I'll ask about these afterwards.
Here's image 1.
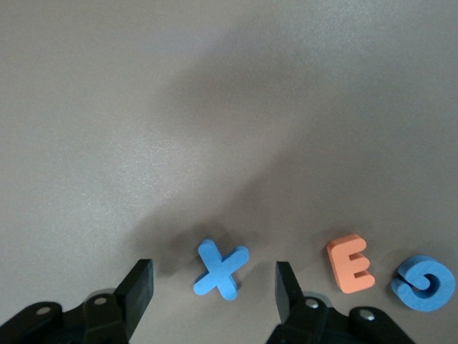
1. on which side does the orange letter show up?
Right.
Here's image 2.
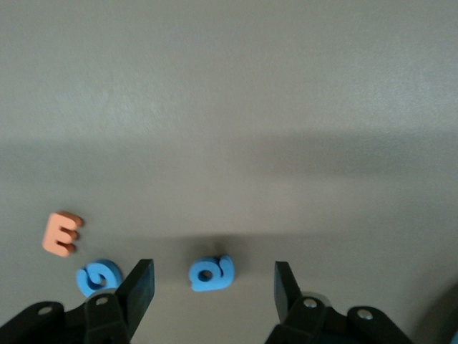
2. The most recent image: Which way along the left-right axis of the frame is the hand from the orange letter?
Right.
